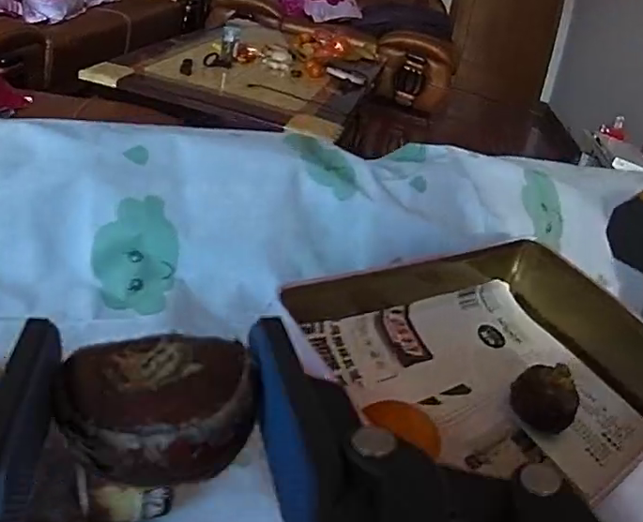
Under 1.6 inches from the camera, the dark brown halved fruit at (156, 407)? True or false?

false

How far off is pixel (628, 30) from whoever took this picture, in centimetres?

299.7 centimetres

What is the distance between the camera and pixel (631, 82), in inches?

115.2 inches

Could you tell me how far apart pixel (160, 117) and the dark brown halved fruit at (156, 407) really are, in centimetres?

148.6 centimetres

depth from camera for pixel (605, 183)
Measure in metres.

0.449 metres

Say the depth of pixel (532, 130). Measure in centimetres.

398.4 centimetres

